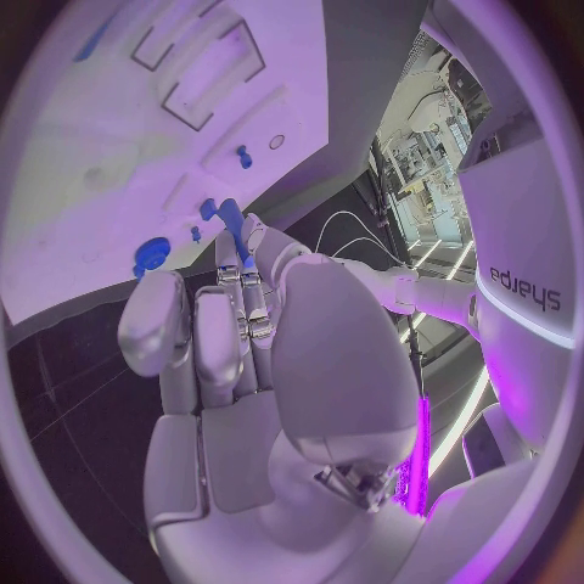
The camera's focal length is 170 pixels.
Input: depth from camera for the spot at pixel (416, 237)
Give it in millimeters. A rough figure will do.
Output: 3298 mm, roughly.
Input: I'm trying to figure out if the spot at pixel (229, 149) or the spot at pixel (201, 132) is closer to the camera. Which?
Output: The spot at pixel (201, 132) is closer to the camera.
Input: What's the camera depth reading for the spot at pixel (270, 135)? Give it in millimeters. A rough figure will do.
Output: Roughly 171 mm.
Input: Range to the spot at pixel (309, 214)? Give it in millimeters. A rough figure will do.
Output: I'd estimate 688 mm.
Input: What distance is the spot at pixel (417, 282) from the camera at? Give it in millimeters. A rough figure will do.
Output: That's 383 mm.
